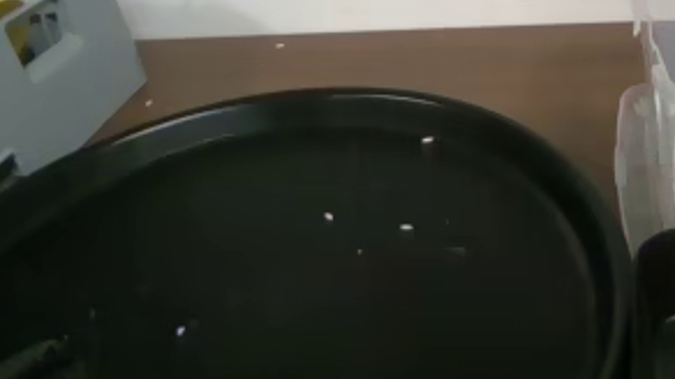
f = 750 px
Order the spot at pixel (169,100) and the spot at pixel (632,234) by distance to the camera: which is closest? spot at pixel (632,234)
Need to know if the spot at pixel (371,287) is further from the camera than the spot at pixel (424,58). (Y/N) N
The spot at pixel (477,132) is how far from the camera? Give it in mm. 447
Tell me the distance from the viewpoint to the spot at pixel (590,285). Give it in mm. 338
So how far away from us is the spot at pixel (609,368) in this picture? Give it in mm. 268
Say how far the spot at pixel (424,58) is from the spot at pixel (169,100). Give it in mm. 198
